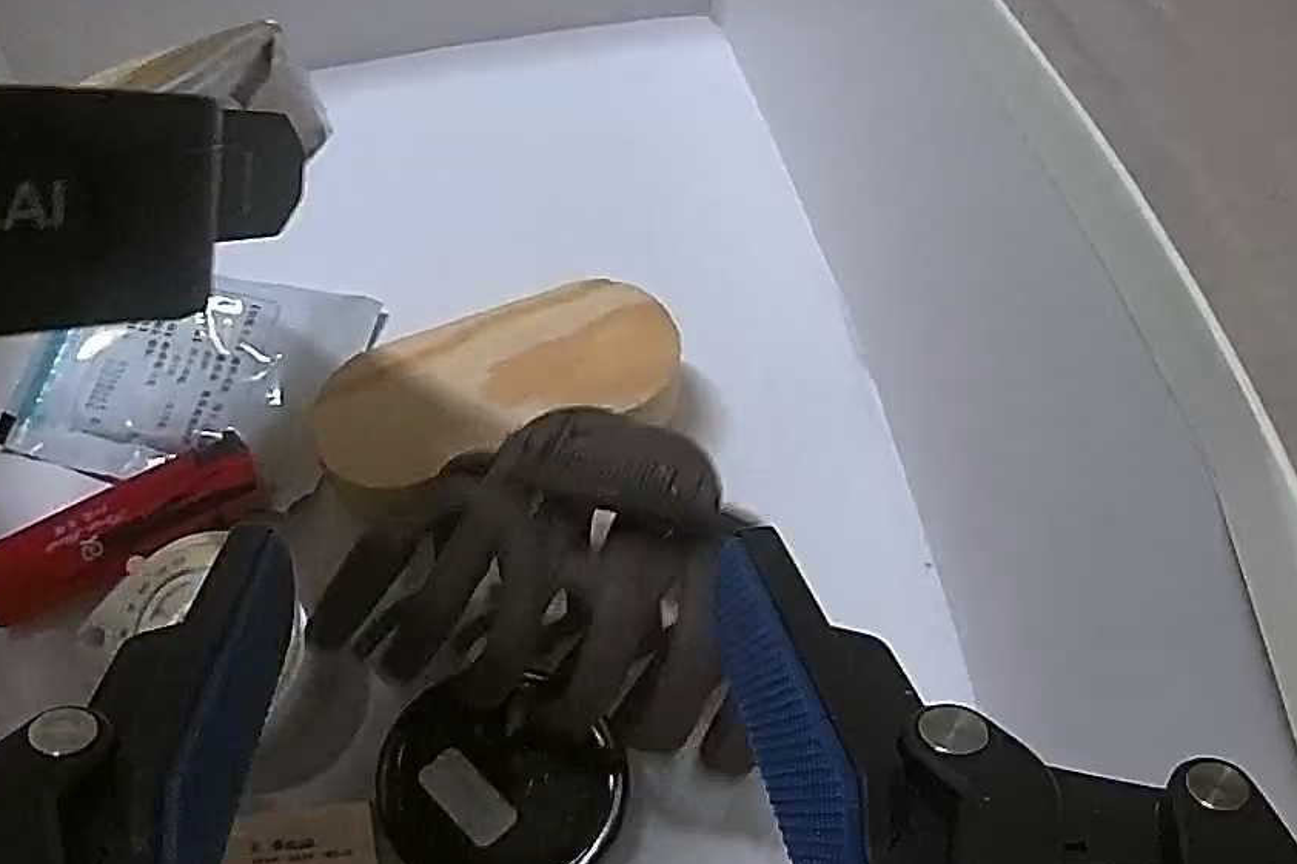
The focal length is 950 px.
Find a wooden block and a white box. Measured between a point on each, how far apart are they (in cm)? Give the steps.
Wooden block: at (452, 388), depth ≈ 21.0 cm
White box: at (606, 6), depth ≈ 31.8 cm
Difference across the image ≈ 13.1 cm
Depth difference = 31.8 - 21.0 = 10.8 cm
Distance = √(difference across the image² + depth difference²) = √(13.1² + 10.8²) = 17.0 cm
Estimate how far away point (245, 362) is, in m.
0.238
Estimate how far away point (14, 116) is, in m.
0.065
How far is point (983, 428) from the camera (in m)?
0.168
